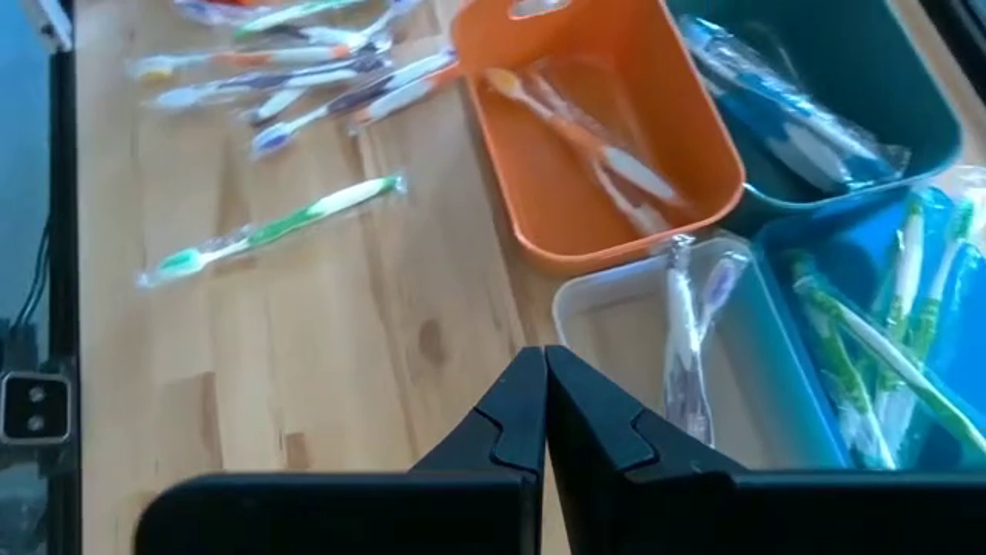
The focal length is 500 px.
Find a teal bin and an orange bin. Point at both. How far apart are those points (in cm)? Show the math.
Teal bin: at (840, 37), depth ≈ 36.7 cm
Orange bin: at (604, 40), depth ≈ 39.4 cm
Offset across the image ≈ 17.0 cm
Depth offset = 39.4 − 36.7 = 2.7 cm
Straight-line distance = √(offset across the image² + depth offset²) = √(17.0² + 2.7²) = 17.2 cm
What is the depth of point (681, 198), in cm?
33.9
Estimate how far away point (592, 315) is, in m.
0.36
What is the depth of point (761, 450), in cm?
32.6
